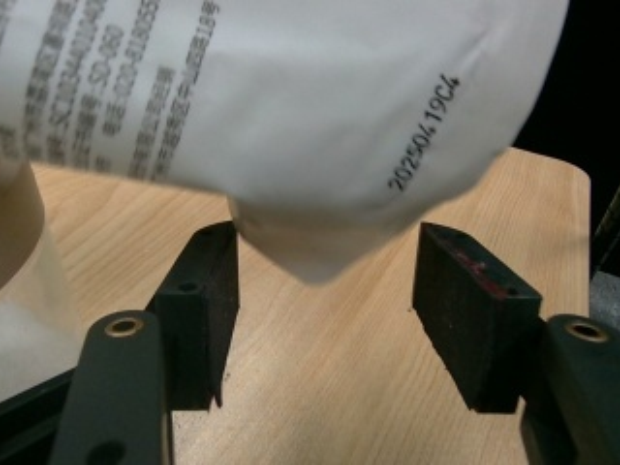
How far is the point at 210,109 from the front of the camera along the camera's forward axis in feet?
0.22

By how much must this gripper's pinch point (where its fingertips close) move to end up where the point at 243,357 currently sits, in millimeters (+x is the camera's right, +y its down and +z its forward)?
(-29, 41, 48)

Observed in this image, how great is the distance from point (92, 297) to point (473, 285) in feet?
0.53

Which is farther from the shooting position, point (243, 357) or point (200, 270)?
point (243, 357)

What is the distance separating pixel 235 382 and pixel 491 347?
0.346 feet

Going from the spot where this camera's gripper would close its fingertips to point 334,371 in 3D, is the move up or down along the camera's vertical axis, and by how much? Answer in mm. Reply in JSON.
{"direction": "down", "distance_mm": 46}

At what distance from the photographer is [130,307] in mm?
176

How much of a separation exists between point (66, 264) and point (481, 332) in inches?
7.35

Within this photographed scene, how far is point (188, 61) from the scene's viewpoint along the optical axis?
6.6 cm

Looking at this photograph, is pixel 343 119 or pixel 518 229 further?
pixel 518 229

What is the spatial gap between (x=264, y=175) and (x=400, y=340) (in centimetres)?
12.6

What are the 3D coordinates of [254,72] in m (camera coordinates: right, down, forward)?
(-0.009, -0.026, 0.067)

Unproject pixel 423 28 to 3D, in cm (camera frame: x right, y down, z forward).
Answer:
(1.8, -3.3, 6.9)

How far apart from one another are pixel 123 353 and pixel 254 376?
0.335 ft

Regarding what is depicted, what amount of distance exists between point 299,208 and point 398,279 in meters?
0.14

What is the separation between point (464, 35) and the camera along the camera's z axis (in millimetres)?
70

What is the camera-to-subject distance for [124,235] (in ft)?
0.70

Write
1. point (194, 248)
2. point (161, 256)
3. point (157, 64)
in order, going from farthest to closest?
point (161, 256), point (194, 248), point (157, 64)

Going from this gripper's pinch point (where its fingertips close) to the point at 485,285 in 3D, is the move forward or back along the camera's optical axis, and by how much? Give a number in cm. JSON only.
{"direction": "back", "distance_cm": 4.0}

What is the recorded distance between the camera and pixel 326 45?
0.07 m

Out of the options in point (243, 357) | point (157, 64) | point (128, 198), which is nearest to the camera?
point (157, 64)

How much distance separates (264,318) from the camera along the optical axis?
18.0 centimetres

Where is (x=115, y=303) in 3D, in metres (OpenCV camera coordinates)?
(-0.084, 0.031, 0.177)

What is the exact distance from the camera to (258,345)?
0.549ft

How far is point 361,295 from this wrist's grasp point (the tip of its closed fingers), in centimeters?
8.9

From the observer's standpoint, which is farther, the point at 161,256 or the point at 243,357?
the point at 161,256

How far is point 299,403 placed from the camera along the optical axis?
0.15 meters
